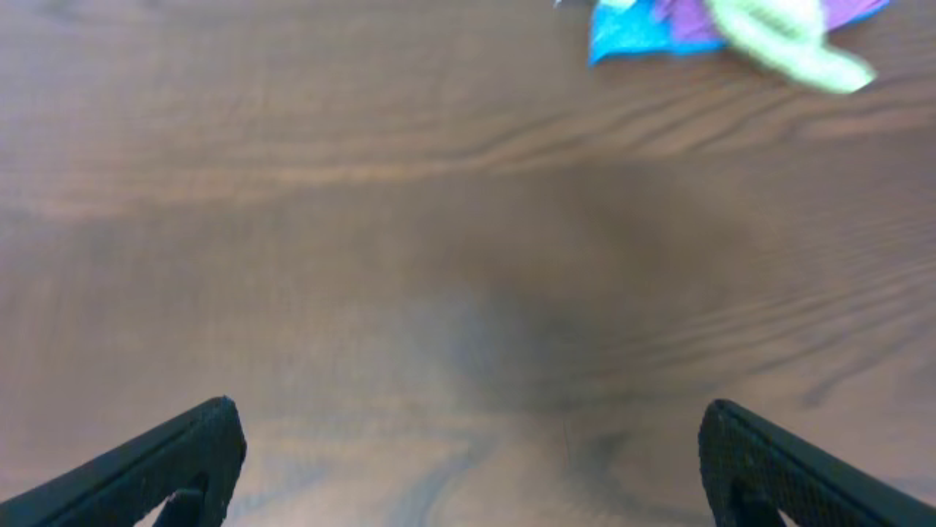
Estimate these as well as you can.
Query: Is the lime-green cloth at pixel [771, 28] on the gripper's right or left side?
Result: Right.
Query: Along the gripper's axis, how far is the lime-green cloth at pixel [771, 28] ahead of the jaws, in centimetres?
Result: Around 31.6 centimetres.
